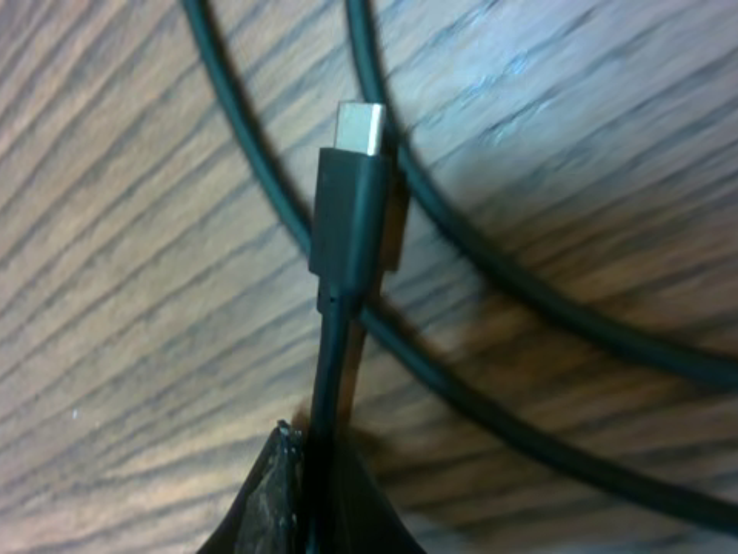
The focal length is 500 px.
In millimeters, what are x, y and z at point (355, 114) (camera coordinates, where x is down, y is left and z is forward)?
(-26, 2, 79)

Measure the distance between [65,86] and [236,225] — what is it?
5.4 cm

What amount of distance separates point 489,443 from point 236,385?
52mm

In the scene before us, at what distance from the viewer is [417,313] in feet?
0.298

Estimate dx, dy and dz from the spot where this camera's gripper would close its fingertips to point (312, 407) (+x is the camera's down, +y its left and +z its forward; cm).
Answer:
(-1.0, 0.2, -0.1)

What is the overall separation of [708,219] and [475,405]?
0.045 m

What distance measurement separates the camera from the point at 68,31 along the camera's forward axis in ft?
0.344

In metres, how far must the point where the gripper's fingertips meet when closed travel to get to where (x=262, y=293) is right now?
0.034

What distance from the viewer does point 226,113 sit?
94mm

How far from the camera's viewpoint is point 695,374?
0.257 ft

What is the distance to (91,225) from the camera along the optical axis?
0.359 ft

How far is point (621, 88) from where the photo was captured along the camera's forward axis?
7.9 centimetres

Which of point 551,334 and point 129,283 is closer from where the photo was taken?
point 551,334

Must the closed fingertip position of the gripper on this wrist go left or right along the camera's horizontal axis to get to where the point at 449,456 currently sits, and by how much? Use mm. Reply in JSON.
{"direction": "right", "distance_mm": 23}

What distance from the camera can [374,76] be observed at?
0.086 m

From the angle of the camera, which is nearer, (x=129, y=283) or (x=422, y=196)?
(x=422, y=196)

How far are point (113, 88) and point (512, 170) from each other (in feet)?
0.278

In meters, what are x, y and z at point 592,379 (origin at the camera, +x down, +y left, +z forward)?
(0.017, -0.036, 0.084)

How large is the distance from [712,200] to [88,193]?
119 millimetres

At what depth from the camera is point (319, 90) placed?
0.299 ft

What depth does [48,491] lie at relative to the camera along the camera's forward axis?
0.123 m

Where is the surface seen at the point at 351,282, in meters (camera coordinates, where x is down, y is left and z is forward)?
(0.001, 0.003, 0.082)

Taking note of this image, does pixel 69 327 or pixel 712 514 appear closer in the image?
pixel 712 514

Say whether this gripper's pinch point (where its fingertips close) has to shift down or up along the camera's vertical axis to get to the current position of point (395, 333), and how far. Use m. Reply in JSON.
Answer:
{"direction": "up", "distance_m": 0.024}

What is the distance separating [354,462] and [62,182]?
3.61 inches
